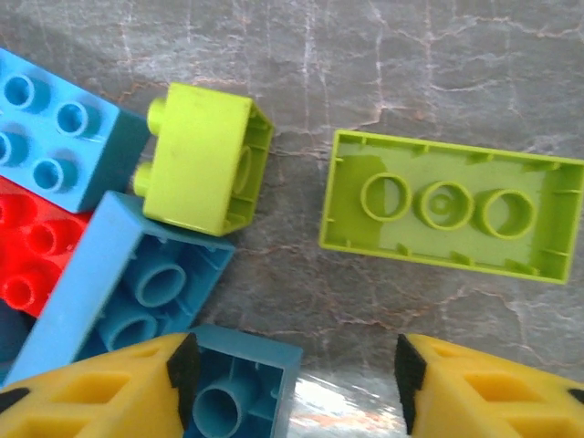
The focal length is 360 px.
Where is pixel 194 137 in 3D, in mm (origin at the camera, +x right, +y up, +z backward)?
(-23, 18, -79)

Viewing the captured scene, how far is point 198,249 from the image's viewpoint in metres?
0.100

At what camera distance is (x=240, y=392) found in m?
0.096

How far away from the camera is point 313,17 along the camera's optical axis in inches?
4.16

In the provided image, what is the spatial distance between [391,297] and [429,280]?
0.041 ft

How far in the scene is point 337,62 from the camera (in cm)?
10.6

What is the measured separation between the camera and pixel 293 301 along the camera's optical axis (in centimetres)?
11.1

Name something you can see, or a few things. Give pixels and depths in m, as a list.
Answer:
- long upturned green brick (452, 205): 0.097 m
- small blue brick (235, 383): 0.097 m
- small green brick (201, 160): 0.079 m

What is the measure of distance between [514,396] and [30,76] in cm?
13.7

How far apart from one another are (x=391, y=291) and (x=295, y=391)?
1.72 inches

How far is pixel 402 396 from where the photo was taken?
89 mm

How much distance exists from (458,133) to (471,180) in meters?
0.015

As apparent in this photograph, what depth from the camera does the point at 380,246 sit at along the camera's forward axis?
10.1 centimetres

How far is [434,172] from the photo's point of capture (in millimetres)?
98

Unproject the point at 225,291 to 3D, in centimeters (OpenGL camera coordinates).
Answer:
(-2.2, -2.4, -11.3)
